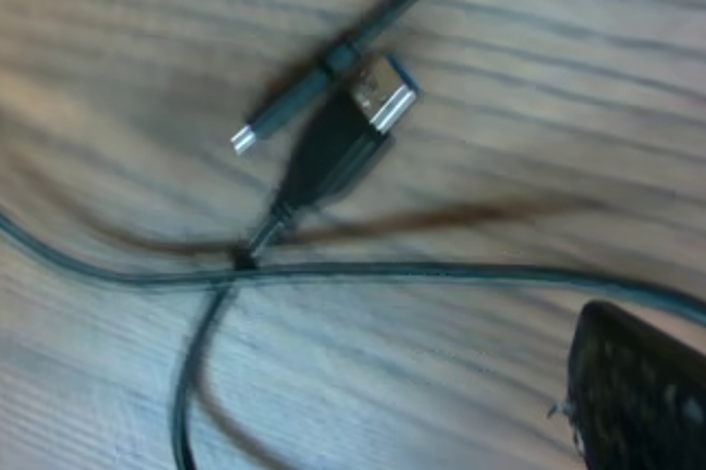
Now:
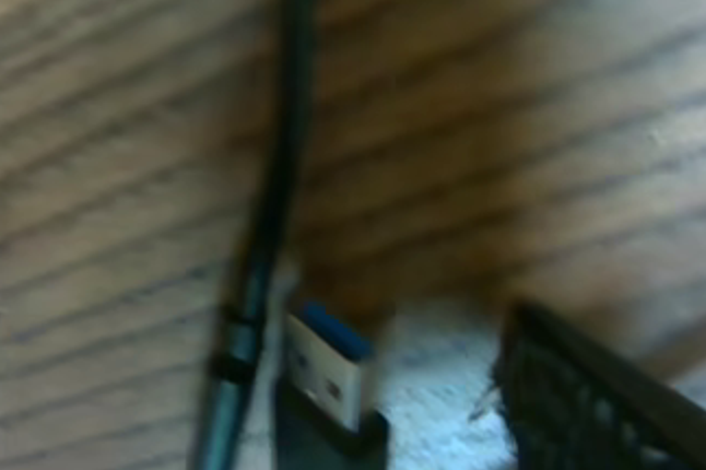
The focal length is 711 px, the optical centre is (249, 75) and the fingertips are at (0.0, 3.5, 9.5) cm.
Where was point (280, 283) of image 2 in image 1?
[378, 42]
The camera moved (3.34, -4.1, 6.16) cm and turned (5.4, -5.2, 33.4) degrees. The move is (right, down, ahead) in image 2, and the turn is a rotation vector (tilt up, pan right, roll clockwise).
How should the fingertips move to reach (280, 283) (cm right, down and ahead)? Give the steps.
Match in image 1: (378, 42)
Lens distortion: small
Corrected for the turn = (378, 42) rotated by (-5.4, 5.2, -33.4) degrees = (420, 20)
Disparity in y = 20 - 283 = -263 px
Pixels from centre = 20 - 75 = -55 px
Depth = (focal length * move down - pixels from centre * move ahead) / disparity = (711 * (-4.1) - (-55) * 6.16) / (-263) = (-2915.1 - (-338.8)) / (-263) = -2576.3 / (-263) = 9.8 cm
Right of the camera = (x - centre x) * depth / focal length = (280 - 249) * 9.8 / 711 = 0.4 cm
Down from the camera = (y - centre y) * depth / focal length = (283 - 75) * 9.8 / 711 = 2.9 cm
Offset = (right, down, depth) - fingertips = (0.4, 2.9, 9.8) - (0.0, 3.5, 9.5) = (0.4, -0.6, 0.3) cm
Is that point where the fingertips would close? maybe
